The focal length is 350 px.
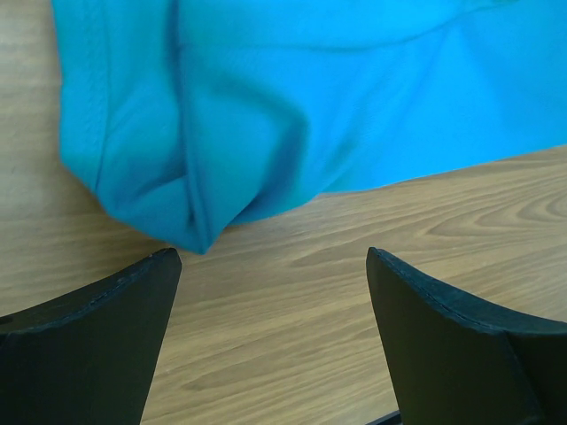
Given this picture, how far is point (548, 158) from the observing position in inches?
9.73

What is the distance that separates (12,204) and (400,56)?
0.160 m

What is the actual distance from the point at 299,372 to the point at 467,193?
0.529 ft

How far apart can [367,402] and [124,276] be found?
246 mm

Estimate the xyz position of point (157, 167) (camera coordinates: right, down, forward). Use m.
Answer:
(-0.046, -0.018, 0.124)

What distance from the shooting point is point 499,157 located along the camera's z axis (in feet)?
0.681

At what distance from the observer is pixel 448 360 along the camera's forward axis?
0.077 meters

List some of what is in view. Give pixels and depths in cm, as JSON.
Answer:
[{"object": "shirt", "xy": [266, 106], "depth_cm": 12.3}]

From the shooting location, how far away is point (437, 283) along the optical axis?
100 millimetres

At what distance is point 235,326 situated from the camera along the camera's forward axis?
0.189 meters

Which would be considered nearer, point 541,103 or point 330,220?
point 330,220

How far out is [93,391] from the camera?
0.084 m

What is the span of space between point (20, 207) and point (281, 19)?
114 mm

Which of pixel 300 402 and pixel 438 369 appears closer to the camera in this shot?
pixel 438 369

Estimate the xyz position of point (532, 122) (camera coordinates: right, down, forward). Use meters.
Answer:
(0.153, -0.059, 0.212)

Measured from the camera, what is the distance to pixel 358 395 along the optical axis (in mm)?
270

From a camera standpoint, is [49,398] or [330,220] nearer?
[49,398]

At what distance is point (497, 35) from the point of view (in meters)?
0.173
